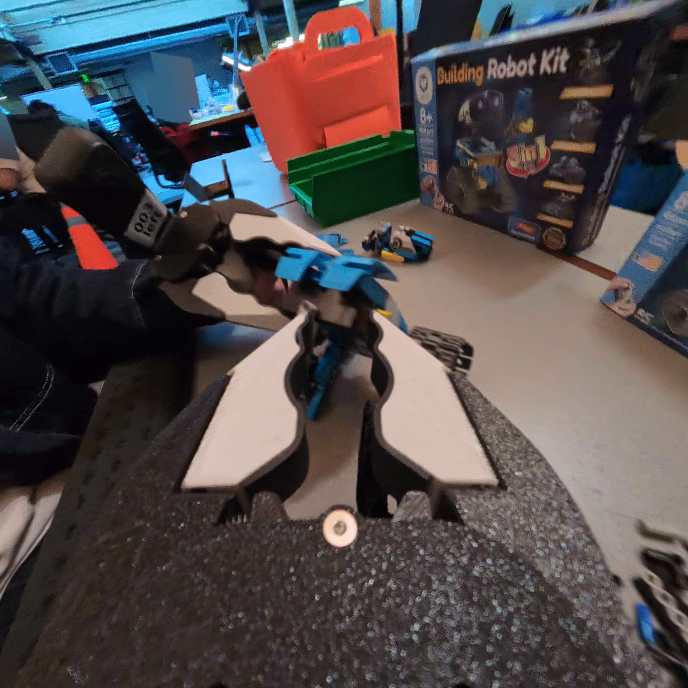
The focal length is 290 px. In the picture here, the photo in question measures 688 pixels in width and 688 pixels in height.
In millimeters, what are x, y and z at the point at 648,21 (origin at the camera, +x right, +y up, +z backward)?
(249, 264, -236)

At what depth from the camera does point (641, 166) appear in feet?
4.273

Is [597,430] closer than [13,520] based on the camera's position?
Yes

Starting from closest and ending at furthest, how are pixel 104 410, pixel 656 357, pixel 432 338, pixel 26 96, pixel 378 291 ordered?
pixel 378 291, pixel 432 338, pixel 656 357, pixel 104 410, pixel 26 96

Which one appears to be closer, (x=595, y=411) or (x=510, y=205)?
(x=595, y=411)

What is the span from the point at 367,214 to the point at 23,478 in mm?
647

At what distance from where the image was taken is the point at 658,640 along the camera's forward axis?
14.3cm

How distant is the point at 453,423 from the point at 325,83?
0.804 m

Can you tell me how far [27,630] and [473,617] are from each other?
285mm

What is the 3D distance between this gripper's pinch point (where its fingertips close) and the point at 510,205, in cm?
41.3

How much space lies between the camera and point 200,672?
0.037 m

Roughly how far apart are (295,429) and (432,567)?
4.1 centimetres

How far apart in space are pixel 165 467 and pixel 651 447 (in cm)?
30.2

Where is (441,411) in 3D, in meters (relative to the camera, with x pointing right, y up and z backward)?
(0.027, -0.019, -0.080)

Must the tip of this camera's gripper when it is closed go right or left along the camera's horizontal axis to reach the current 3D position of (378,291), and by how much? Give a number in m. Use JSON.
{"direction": "right", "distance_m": 0.023}

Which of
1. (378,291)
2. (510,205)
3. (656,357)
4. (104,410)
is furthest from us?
(510,205)

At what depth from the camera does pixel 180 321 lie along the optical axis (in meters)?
0.352

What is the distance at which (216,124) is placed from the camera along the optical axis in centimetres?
266.2

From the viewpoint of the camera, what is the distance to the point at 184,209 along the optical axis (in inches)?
9.75

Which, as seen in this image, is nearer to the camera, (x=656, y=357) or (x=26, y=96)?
(x=656, y=357)

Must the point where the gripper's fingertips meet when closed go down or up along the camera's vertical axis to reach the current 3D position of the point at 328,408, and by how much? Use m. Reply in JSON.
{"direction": "down", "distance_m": 0.078}

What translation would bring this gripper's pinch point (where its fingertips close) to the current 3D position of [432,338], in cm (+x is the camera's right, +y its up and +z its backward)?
(6.9, -1.1, -7.0)

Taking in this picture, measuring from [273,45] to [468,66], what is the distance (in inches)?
260.68

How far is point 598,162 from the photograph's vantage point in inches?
12.15

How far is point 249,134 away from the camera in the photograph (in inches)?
115.72

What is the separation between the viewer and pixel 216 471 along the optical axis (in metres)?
0.065

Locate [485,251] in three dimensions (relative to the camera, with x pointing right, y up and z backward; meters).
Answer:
(0.214, 0.140, -0.436)
